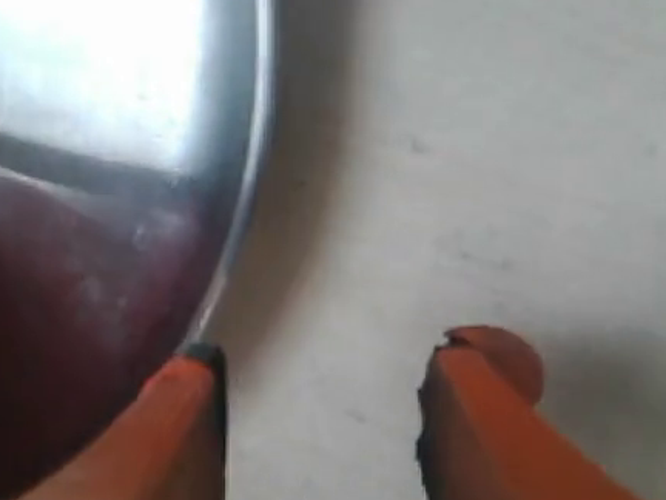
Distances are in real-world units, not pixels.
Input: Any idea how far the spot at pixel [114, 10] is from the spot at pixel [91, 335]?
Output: 7.5cm
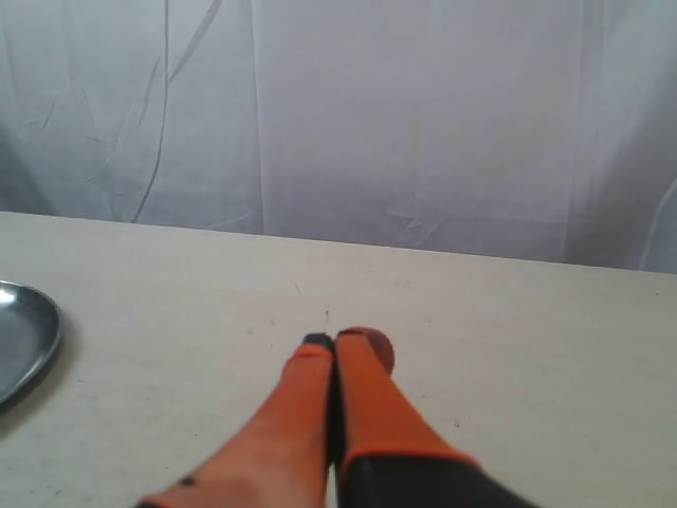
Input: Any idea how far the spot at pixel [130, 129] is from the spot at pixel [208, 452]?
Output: 64.1cm
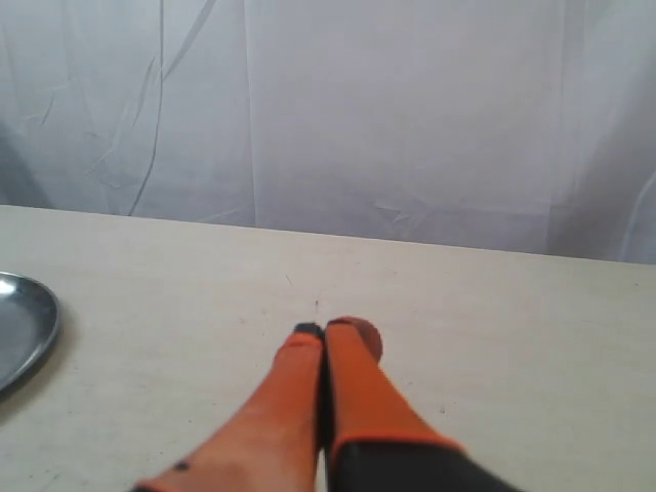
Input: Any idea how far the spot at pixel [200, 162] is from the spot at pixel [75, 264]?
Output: 31.0cm
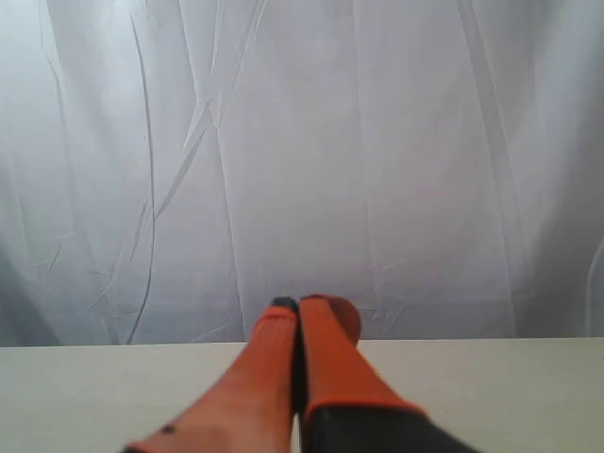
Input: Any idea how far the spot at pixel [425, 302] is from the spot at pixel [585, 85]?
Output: 41.7cm
